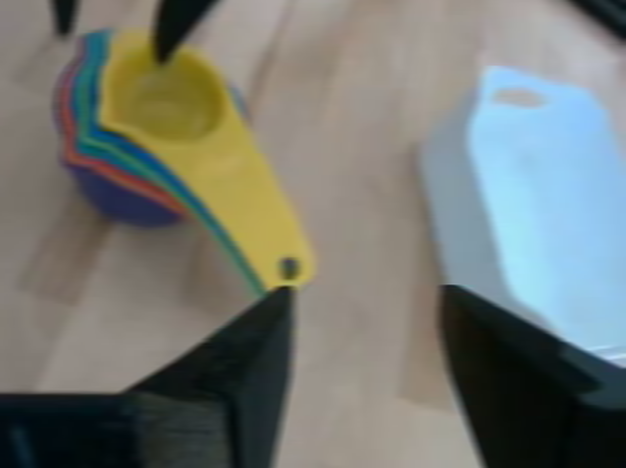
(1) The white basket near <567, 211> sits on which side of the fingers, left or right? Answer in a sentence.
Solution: Pretty sure it's right.
